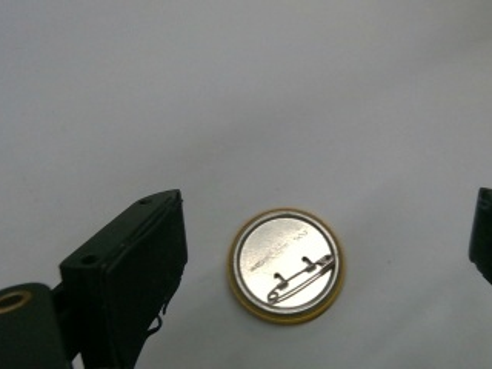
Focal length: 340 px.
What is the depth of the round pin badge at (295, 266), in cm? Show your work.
Real size: about 4.5 cm
Edge pixels: (228, 266), (343, 266)
Size in pixels = 343 - 228 = 115 px
Distance from the camera = focal length * real size / size in pixels = 340 * 4.5 / 115 = 13.3 cm
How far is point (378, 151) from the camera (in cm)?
16.3
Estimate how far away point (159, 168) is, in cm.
15.4
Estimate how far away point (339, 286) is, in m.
0.128
